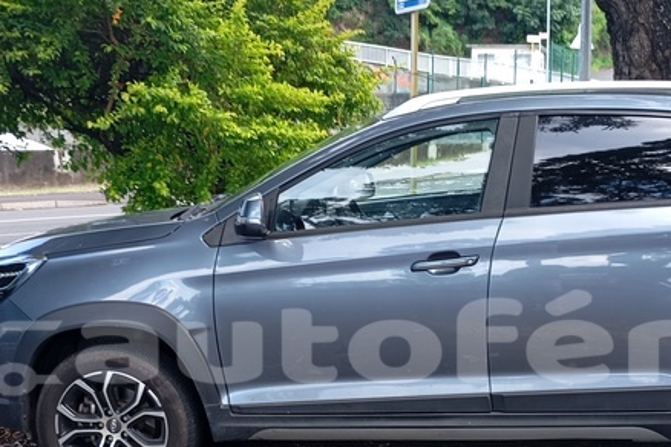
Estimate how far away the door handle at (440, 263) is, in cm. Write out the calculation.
Edges: (411, 264), (477, 262)
Actual size ≈ 23.6 cm
Size in pixels = √((477 − 411)² + (264 − 262)²) = 66 px
Focal length ≈ 990 px
Depth = focal length × actual size ÷ size in pixels = 990 × 23.6 ÷ 66 = 354.0 cm
